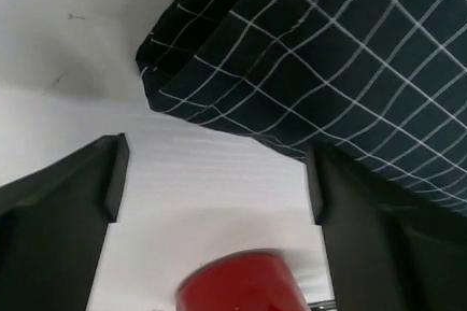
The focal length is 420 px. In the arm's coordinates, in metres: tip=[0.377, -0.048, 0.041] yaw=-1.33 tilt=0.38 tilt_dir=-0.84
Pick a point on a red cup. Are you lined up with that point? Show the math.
Red cup: pixel (242, 306)
Spot straight below the gripper: (200, 114)
Gap right in the picture ~ 0.014 m
Gap up in the picture ~ -0.140 m
Picture right, in the arm's axes = (cos(yaw), sin(yaw)) = (cos(-1.33), sin(-1.33)) = (0.238, -0.971)
Picture up, in the arm's axes = (-sin(yaw), cos(yaw)) = (0.971, 0.238)
Move = gap right * picture right + gap up * picture up = 0.014 * (0.238, -0.971) + (-0.140) * (0.971, 0.238) = (-0.133, -0.047) m
New position = tip + move = (0.377, -0.048) + (-0.133, -0.047) = (0.244, -0.095) m
Length of the move = sqrt((-0.133)**2 + (-0.047)**2) = 0.141 m
Lined up (within 0.02 m)? 0.141 >= 0.02, so no
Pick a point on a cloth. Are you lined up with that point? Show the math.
Cloth: pixel (380, 11)
Spot straight below the gripper: (200, 114)
Gap right in the picture ~ 0.068 m
Gap up in the picture ~ 0.035 m
Picture right, in the arm's axes = (cos(yaw), sin(yaw)) = (cos(-1.33), sin(-1.33)) = (0.238, -0.971)
Picture up, in the arm's axes = (-sin(yaw), cos(yaw)) = (0.971, 0.238)
Move = gap right * picture right + gap up * picture up = 0.068 * (0.238, -0.971) + 0.035 * (0.971, 0.238) = (0.050, -0.058) m
New position = tip + move = (0.377, -0.048) + (0.050, -0.058) = (0.427, -0.106) m
Length of the move = sqrt(0.050**2 + (-0.058)**2) = 0.077 m
Lined up (within 0.02 m)? 0.077 >= 0.02, so no
